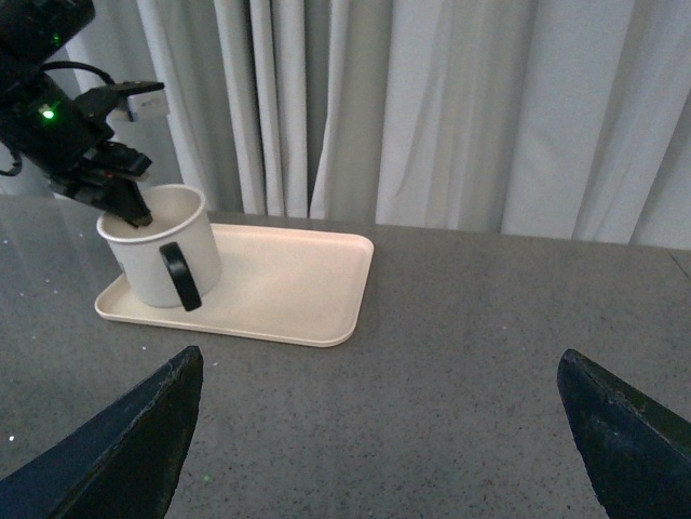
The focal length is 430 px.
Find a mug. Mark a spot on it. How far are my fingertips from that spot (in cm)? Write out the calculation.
Where the fingertips would meet: pixel (379, 361), depth: about 10.0 cm
Mug: pixel (168, 260), depth: about 41.6 cm
Forward = object depth - fingertip depth = 41.6 - 10.0 = 31.6 cm
Right of the fingertips: about -18.0 cm
Down from the fingertips: about -2.7 cm
Straight-line distance = sqrt(forward^2 + right^2 + down^2) = sqrt(31.6^2 + (-18.0)^2 + (-2.7)^2) = 36.5 cm
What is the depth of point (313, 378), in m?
0.412
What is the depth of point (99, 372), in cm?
42.0
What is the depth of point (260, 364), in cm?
42.8
